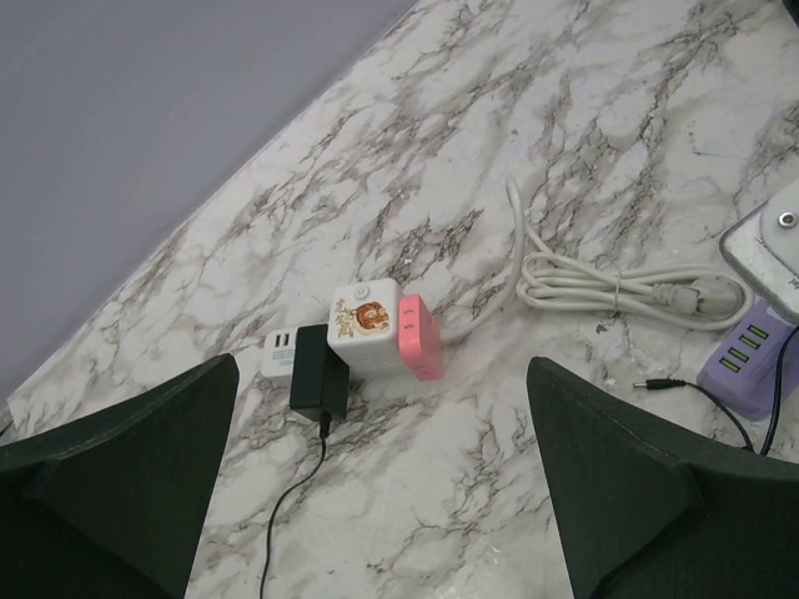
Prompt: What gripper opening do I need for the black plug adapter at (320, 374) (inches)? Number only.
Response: 1.9

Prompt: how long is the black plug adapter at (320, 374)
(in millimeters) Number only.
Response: 78

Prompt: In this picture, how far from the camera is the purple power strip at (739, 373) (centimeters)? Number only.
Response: 32.8

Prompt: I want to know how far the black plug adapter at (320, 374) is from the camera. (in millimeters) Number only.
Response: 389

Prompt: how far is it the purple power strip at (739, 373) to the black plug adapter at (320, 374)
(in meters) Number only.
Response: 0.301

